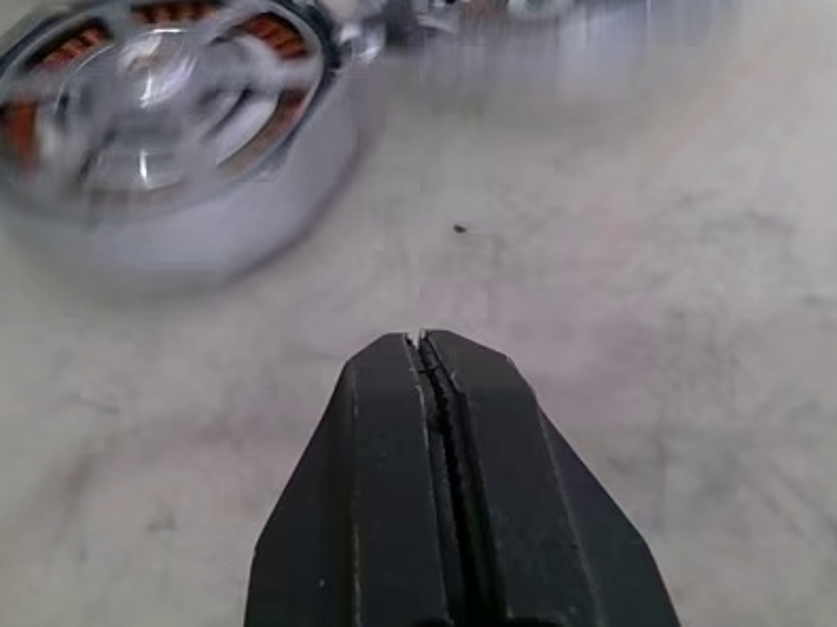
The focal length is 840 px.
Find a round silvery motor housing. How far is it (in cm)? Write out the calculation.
Pixel: (162, 130)
Opposite edges: (3, 213), (335, 42)
Span in the image = √((335 - 3)² + (213 - 42)²) = 373 px
Actual span ≈ 8.1 cm
Depth = focal length × actual span / span in the image = 840 × 8.1 / 373 = 18.2 cm
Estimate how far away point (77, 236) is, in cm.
17.2
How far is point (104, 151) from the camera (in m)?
0.178
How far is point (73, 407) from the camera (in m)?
0.168
